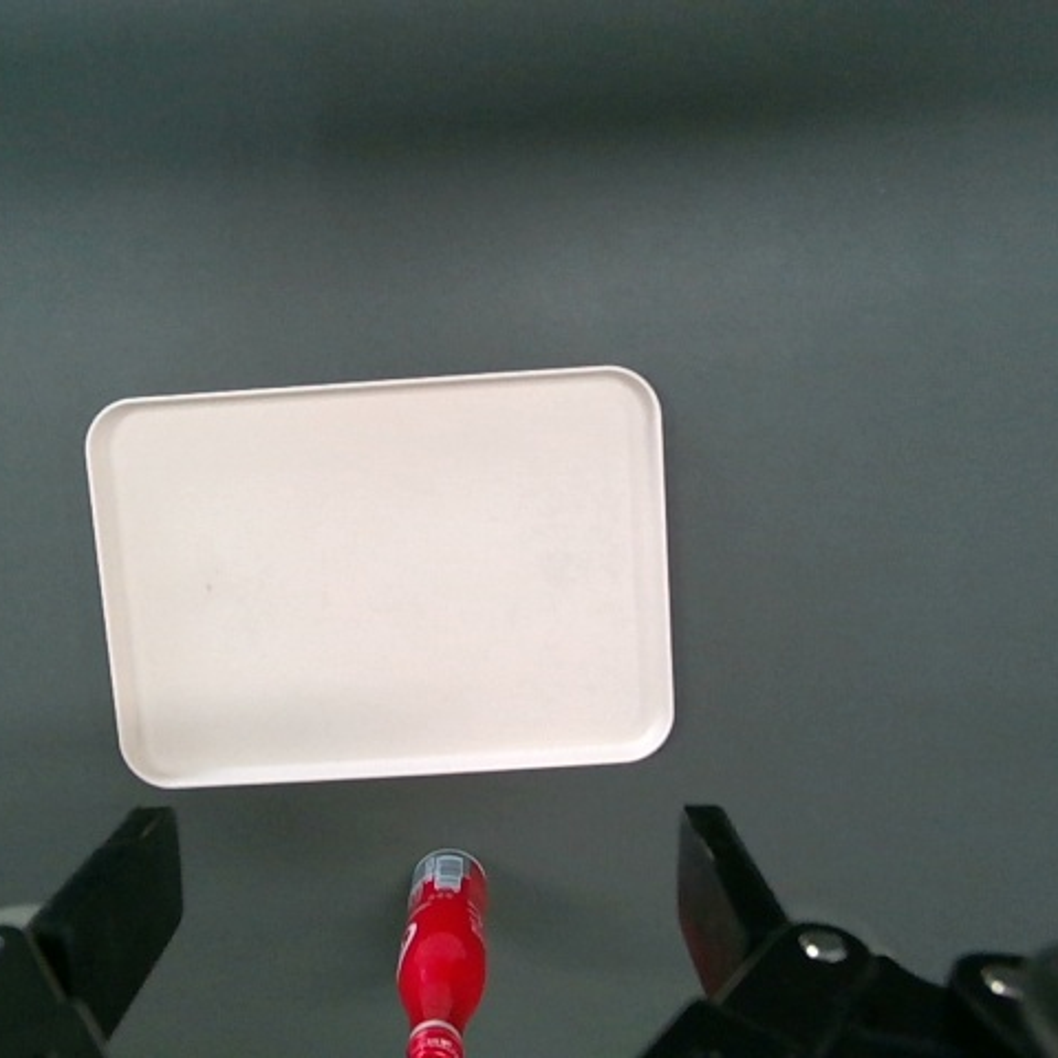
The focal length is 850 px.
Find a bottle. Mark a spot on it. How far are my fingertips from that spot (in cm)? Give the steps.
Where the fingertips would meet: at (420, 821), depth ~ 15.5 cm
Bottle: at (441, 975), depth ~ 47.7 cm
Forward = object depth - fingertip depth = 47.7 - 15.5 = 32.2 cm
Right of the fingertips ~ -0.8 cm
Down from the fingertips ~ 19.8 cm
Straight-line distance = sqrt(forward**2 + right**2 + down**2) = sqrt(32.2**2 + (-0.8)**2 + 19.8**2) = 37.8 cm
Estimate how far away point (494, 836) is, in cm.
59.6
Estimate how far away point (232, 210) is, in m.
0.550
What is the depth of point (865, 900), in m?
0.600
